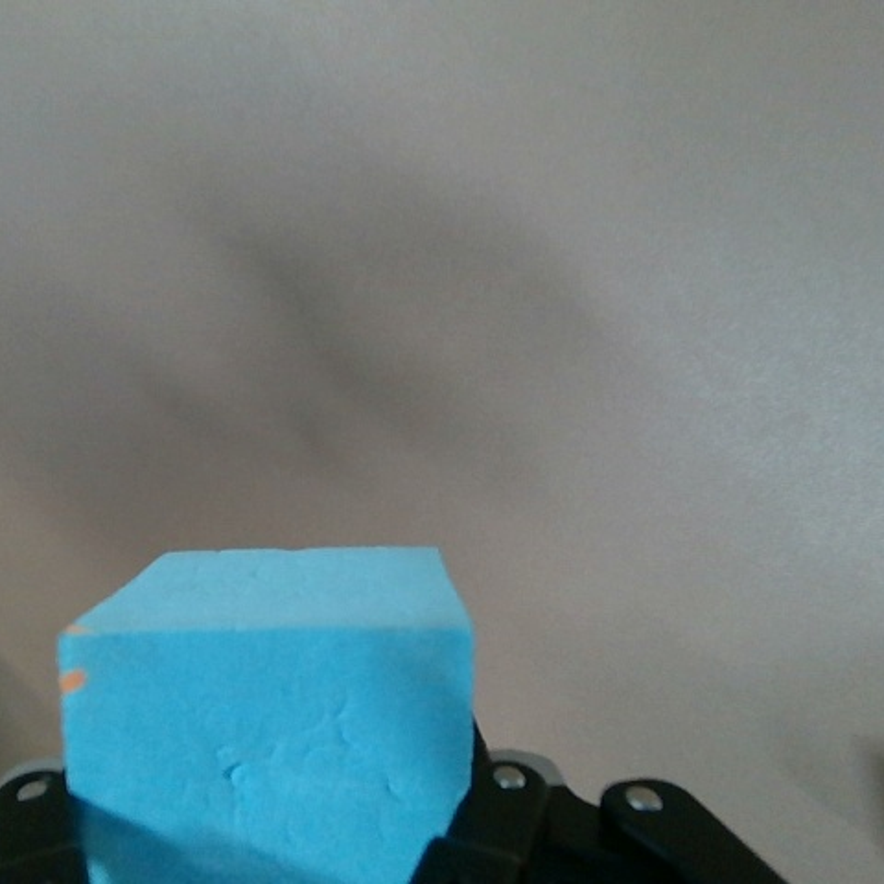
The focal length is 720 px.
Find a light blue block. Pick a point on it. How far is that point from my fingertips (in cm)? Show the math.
Where the fingertips would meet: at (296, 704), depth ≈ 16.4 cm
Light blue block: at (267, 708), depth ≈ 10.2 cm
Forward = object depth - fingertip depth = 10.2 - 16.4 = -6.2 cm
Right of the fingertips ≈ 0.0 cm
Down from the fingertips ≈ -2.2 cm
Straight-line distance = √(forward² + right² + down²) = √((-6.2)² + 0.0² + (-2.2)²) = 6.6 cm
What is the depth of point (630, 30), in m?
0.276
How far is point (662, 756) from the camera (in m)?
0.324
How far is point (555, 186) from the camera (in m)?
0.295
